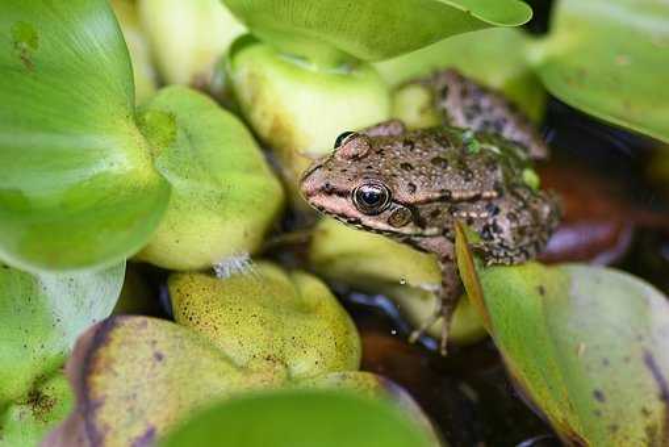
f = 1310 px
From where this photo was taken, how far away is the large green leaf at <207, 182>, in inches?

11.5 inches

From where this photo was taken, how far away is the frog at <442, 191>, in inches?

12.9 inches

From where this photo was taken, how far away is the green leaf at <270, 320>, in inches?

11.2 inches

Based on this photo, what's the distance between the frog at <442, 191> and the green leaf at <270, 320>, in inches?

2.6 inches

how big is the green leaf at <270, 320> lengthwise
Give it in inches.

1.7 inches

